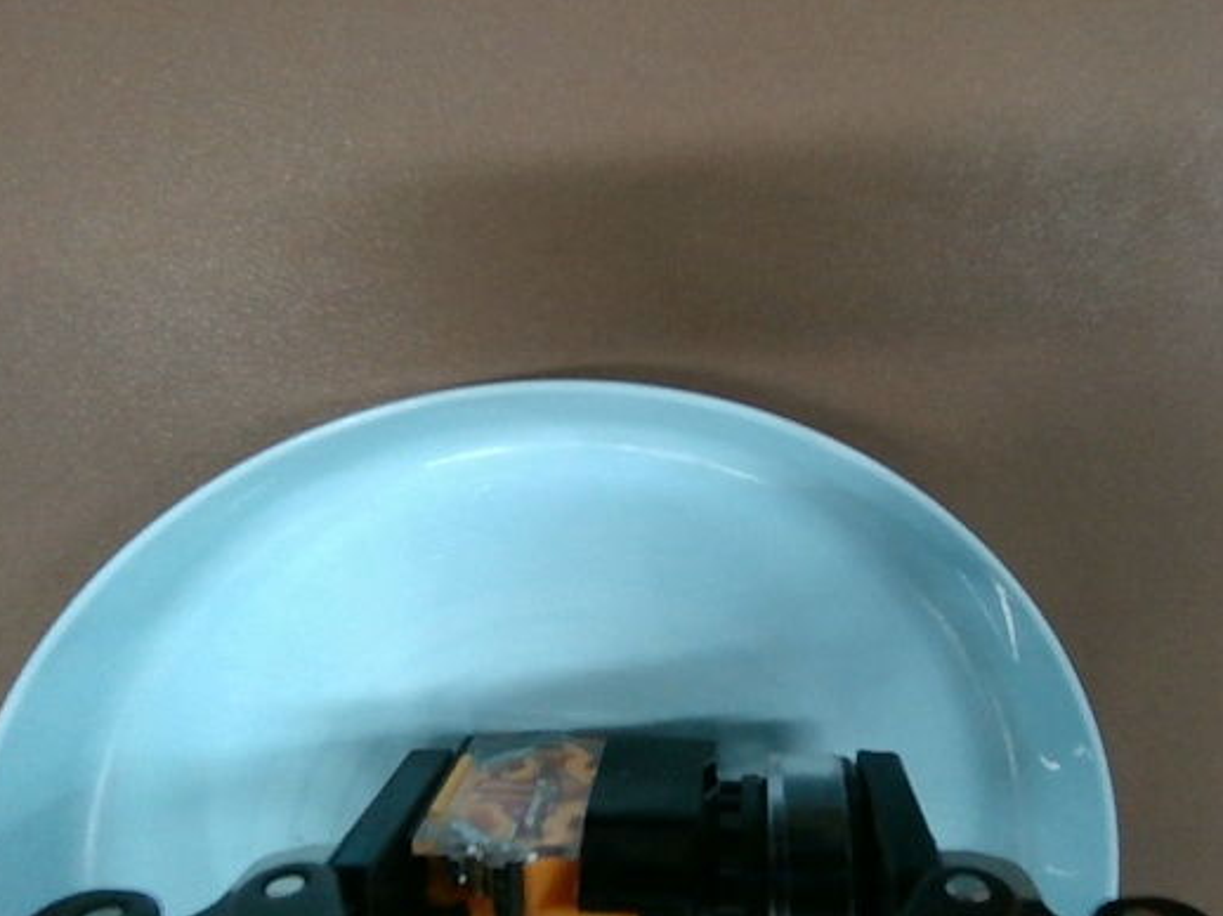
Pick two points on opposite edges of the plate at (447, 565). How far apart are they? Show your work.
Physical size ≈ 15.6 cm
Edge pixels: (19, 678), (1059, 643)
Size in the image = √((1059 - 19)² + (678 - 643)²) = 1041 px
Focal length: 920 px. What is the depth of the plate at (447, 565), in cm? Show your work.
Depth = focal length · physical size / size in the image = 920 · 15.6 / 1041 = 13.8 cm
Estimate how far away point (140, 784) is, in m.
0.147
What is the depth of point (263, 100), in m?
0.135
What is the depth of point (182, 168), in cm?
13.6
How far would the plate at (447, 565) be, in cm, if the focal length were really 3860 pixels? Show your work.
Depth = focal length · physical size / size in the image = 3860 · 15.6 / 1041 = 57.8 cm
